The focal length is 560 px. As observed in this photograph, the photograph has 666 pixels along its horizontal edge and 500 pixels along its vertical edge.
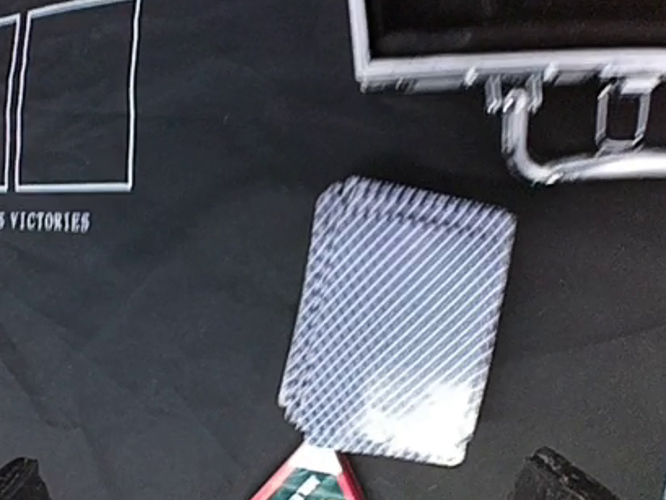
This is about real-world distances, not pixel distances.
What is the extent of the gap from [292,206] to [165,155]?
62 mm

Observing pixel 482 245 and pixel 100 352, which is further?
pixel 100 352

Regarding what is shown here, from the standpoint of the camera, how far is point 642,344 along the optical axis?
0.674 feet

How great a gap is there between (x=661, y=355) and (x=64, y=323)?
0.892 ft

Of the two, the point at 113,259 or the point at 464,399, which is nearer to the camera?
the point at 464,399

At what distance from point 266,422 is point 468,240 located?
0.382 ft

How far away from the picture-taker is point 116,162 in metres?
0.237

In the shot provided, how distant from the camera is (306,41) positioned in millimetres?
220

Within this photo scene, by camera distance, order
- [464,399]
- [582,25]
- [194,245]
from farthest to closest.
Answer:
[194,245], [464,399], [582,25]

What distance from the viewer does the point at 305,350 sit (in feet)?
0.661

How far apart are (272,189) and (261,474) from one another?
0.414ft

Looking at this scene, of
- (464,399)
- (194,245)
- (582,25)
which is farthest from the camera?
(194,245)

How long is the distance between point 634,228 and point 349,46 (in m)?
0.139

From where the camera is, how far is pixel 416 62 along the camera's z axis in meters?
0.183

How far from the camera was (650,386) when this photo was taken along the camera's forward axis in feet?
0.675

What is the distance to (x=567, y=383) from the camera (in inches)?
8.32

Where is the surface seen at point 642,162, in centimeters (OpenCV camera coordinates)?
(12.2, -3.2, 19.3)

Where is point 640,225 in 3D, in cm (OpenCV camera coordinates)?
(12.5, -0.8, 20.3)

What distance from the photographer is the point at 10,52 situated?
0.803 feet

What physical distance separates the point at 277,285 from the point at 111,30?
0.144m

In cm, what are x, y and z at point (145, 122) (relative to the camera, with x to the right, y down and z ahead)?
(-8.3, -5.7, 23.4)

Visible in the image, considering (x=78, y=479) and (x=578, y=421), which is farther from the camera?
(x=78, y=479)

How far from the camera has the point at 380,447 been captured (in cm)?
20.4
